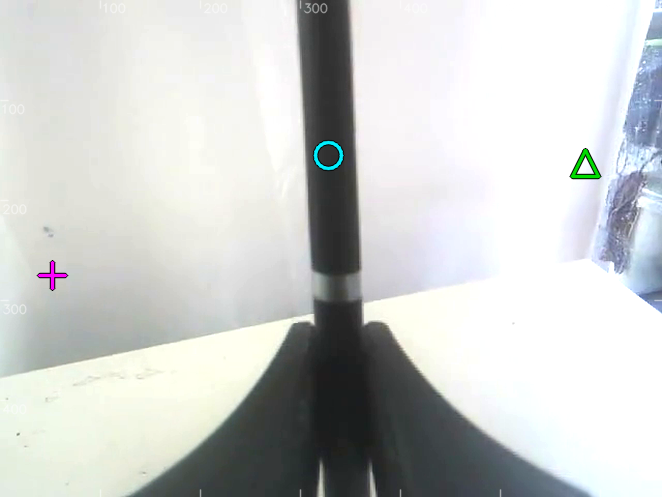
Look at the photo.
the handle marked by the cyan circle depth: 89 millimetres
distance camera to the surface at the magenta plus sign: 500 millimetres
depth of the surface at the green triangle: 576 millimetres
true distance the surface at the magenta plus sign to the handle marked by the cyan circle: 494 millimetres
